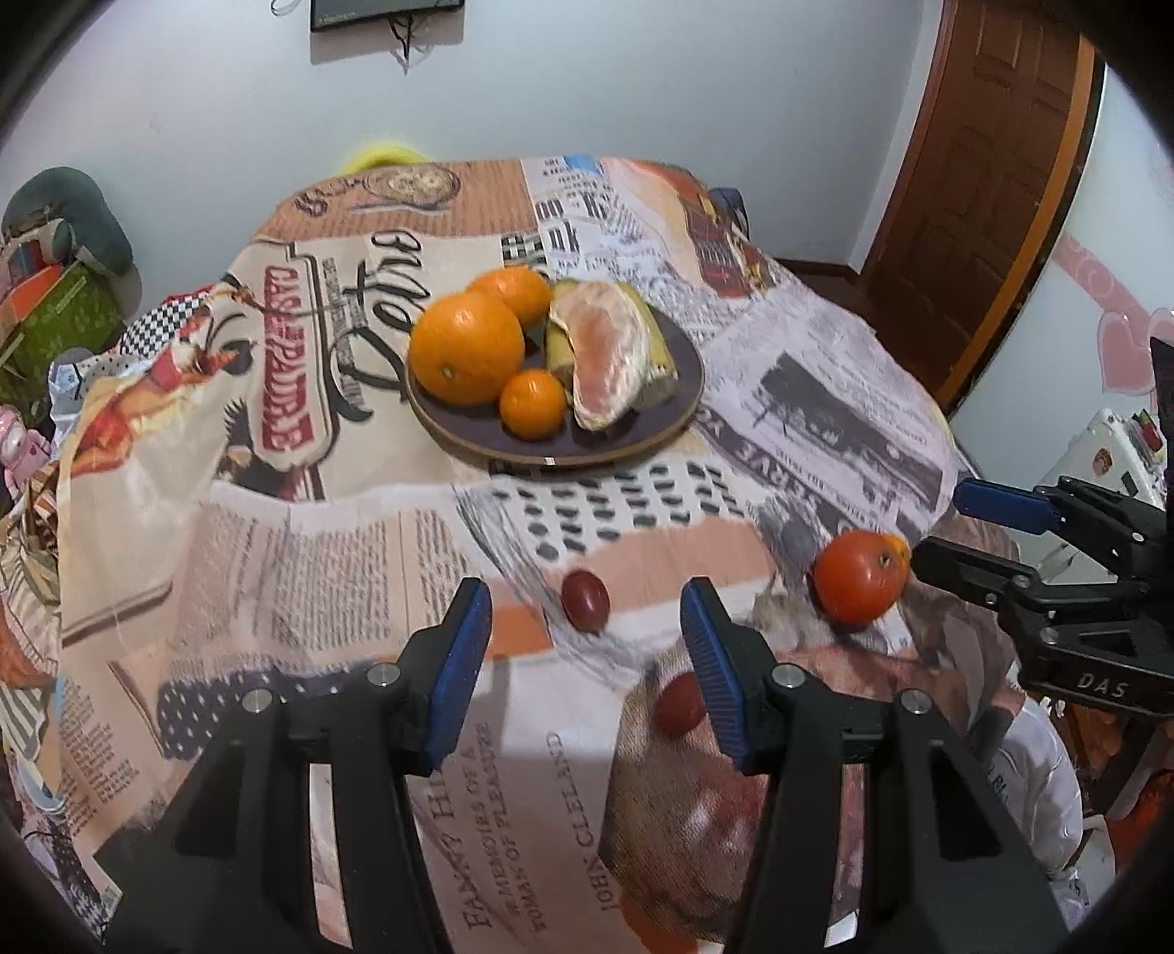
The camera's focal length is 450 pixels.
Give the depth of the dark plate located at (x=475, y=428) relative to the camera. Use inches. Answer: 9.8 in.
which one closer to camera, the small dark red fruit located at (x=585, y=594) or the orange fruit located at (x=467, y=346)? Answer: The small dark red fruit is the nearer one.
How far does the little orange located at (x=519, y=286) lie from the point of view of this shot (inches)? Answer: 10.6 in, roughly.
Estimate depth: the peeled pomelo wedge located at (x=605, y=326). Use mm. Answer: 245 mm or so.
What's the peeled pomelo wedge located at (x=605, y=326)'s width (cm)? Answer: I'd say 4.3 cm.
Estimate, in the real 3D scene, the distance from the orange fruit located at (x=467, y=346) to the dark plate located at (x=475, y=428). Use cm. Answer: Roughly 4.8 cm in a straight line.
